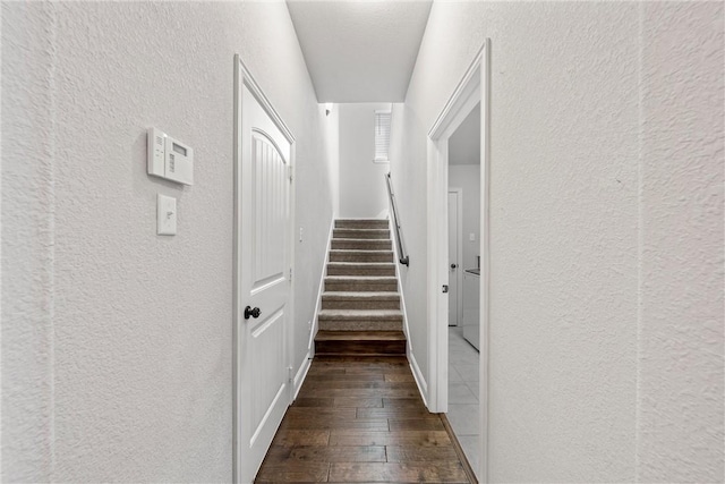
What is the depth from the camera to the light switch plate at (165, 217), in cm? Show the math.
Opposite edges: (167, 195), (166, 235)
Real size parallel to the image plane ≈ 10.4 cm
Size in pixels = √((167 − 166)² + (235 − 195)²) = 40 px
Focal length ≈ 330 px
Distance from the camera = focal length × real size ÷ size in pixels = 330 × 10.4 ÷ 40 = 85.8 cm
